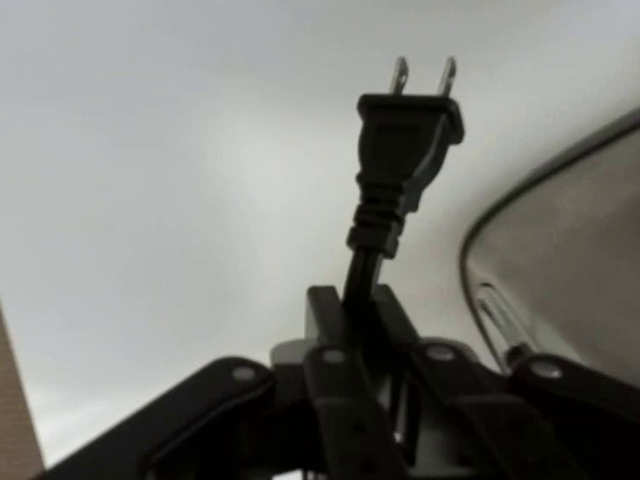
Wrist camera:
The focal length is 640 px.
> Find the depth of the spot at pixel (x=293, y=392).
12.3 cm.
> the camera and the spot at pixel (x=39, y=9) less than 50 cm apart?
Yes.
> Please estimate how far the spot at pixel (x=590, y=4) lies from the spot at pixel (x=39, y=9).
27.3 cm.
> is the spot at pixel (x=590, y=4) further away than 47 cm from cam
No.
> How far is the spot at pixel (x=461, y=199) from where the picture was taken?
36.5 cm.
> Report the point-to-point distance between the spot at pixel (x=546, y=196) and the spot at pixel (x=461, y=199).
5.1 cm.
